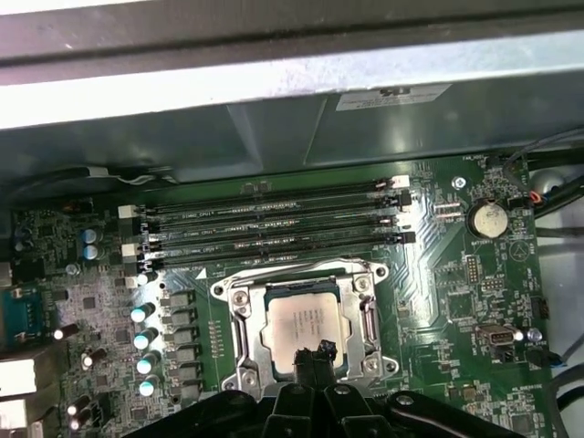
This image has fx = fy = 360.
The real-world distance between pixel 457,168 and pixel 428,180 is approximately 1.9 cm.
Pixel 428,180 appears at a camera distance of 21.4 cm.
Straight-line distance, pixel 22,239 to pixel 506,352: 28.9 cm.
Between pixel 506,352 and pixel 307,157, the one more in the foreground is pixel 307,157.
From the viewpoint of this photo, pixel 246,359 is 20.7 cm away.
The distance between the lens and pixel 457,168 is 21.5 cm.
